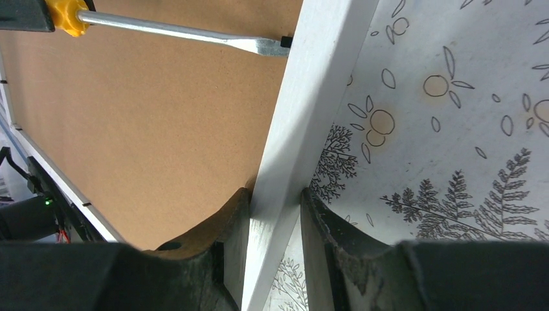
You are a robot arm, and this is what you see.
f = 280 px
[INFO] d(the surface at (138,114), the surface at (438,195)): 0.209 meters.
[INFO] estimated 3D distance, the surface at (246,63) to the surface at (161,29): 0.043 meters.
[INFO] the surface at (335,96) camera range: 0.122 meters.
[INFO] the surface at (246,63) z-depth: 0.147 meters.
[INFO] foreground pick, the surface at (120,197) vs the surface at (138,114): The surface at (138,114).
